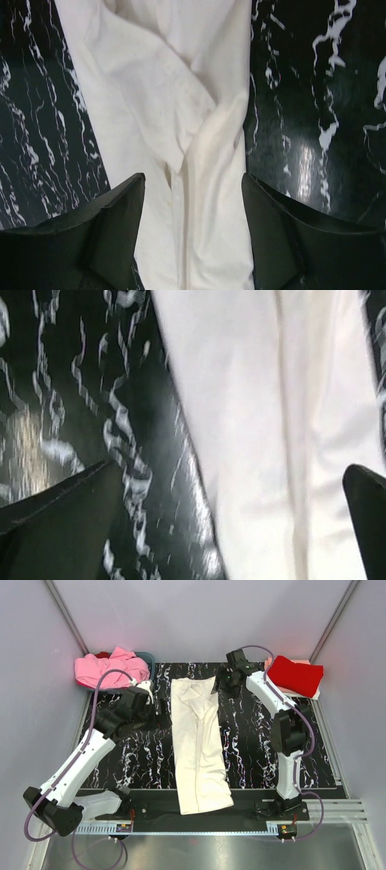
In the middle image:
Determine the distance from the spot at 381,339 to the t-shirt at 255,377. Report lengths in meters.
0.155 m.
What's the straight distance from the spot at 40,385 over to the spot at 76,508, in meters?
0.272 m.
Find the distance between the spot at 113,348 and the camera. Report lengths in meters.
0.368 m.
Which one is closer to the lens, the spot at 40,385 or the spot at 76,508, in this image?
The spot at 76,508.
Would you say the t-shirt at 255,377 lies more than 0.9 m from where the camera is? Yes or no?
No.
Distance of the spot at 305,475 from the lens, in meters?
0.408 m.
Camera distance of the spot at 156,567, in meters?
0.399 m.
